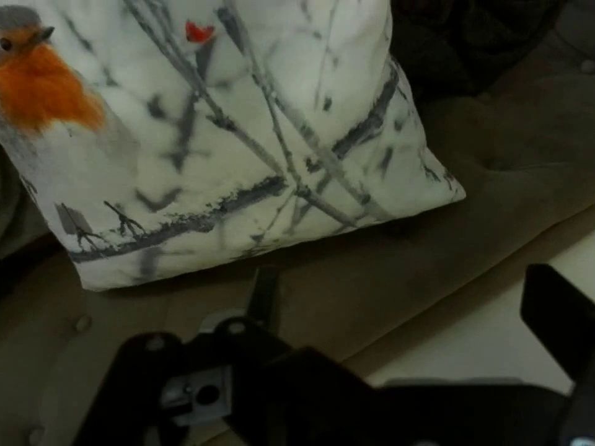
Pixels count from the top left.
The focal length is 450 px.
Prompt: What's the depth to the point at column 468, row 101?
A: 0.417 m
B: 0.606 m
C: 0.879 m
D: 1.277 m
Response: B

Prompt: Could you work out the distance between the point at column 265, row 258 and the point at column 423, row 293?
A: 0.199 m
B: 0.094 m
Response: A

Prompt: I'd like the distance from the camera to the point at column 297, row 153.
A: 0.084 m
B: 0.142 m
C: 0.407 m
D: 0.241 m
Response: C

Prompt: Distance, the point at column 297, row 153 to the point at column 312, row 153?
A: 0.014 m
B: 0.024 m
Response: A

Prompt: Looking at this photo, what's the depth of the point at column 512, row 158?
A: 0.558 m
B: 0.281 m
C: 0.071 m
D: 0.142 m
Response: A

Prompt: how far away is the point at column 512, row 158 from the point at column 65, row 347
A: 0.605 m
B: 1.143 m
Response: A

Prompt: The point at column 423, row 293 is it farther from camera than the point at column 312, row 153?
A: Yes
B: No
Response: A

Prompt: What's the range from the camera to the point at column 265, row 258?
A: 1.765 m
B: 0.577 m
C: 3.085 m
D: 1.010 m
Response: B

